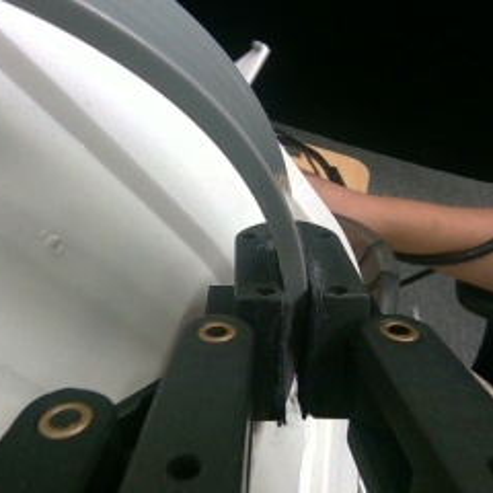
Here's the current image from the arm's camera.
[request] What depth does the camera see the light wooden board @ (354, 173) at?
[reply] Approx. 523 mm
